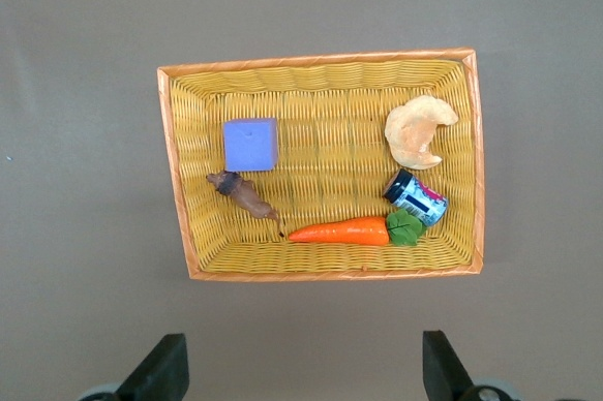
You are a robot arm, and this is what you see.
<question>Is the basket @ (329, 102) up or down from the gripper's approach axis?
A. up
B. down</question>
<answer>A</answer>
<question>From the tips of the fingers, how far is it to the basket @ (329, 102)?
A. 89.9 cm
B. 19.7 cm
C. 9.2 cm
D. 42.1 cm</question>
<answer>D</answer>
